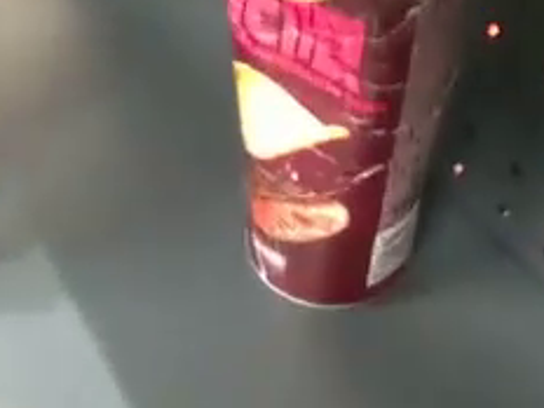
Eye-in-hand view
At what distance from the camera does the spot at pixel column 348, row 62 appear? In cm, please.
About 20.5 centimeters.
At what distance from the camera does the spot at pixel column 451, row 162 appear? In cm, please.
About 32.0 centimeters.
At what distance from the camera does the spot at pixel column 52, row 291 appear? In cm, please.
About 31.9 centimeters.
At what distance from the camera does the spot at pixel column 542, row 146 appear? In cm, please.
About 27.0 centimeters.
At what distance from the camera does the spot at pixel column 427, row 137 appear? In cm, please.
About 24.2 centimeters.
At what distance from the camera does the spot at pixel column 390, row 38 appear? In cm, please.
About 19.6 centimeters.
